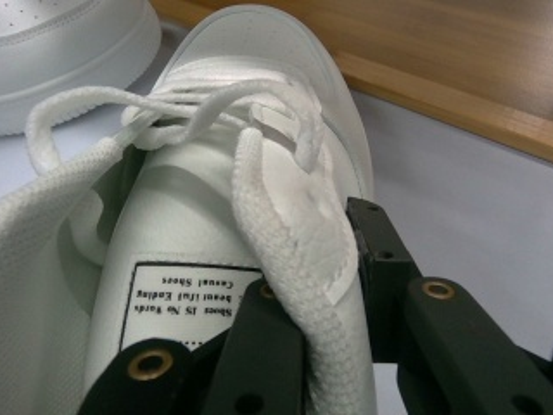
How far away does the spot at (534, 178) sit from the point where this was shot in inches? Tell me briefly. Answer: That's 7.3 inches.
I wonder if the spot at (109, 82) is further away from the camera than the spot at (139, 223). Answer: Yes
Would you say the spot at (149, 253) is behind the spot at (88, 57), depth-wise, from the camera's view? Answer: No
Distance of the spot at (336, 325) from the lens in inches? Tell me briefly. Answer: Around 2.6 inches.
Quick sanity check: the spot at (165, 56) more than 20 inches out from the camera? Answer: No
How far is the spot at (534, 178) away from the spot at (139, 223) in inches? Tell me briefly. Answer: ~7.6 inches
